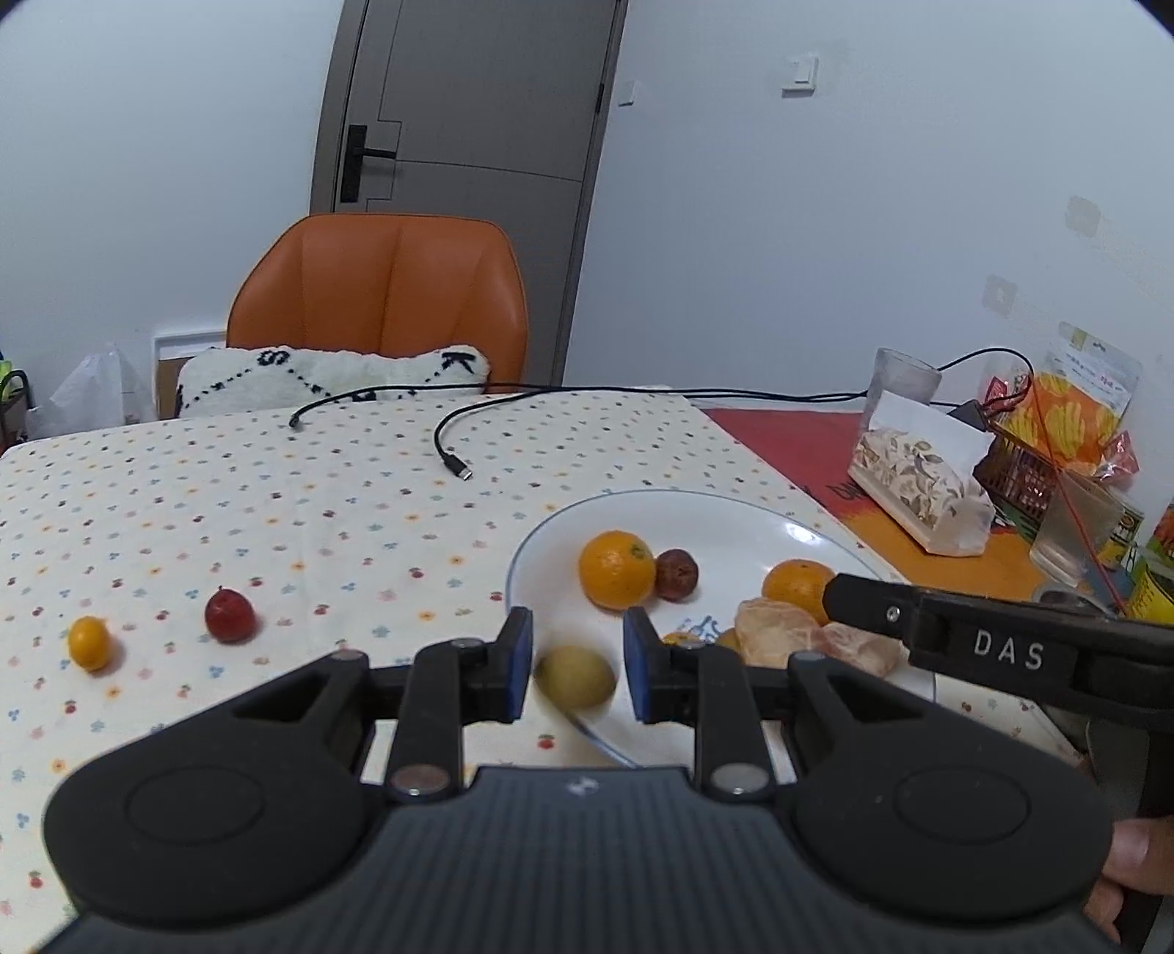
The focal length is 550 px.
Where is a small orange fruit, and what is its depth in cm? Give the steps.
Pixel: (617, 564)
Edge pixels: (617, 530), (617, 610)
Apparent size = 610 - 530 = 80 px
True size ≈ 3.9 cm
Depth = focal length * true size / apparent size = 550 * 3.9 / 80 = 26.8 cm
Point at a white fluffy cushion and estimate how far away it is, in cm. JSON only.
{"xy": [221, 379], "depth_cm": 63.6}
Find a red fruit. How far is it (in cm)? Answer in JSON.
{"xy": [230, 617], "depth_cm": 20.4}
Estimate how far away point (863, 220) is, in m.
0.815
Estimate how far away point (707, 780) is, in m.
0.061
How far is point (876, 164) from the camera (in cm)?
75.6
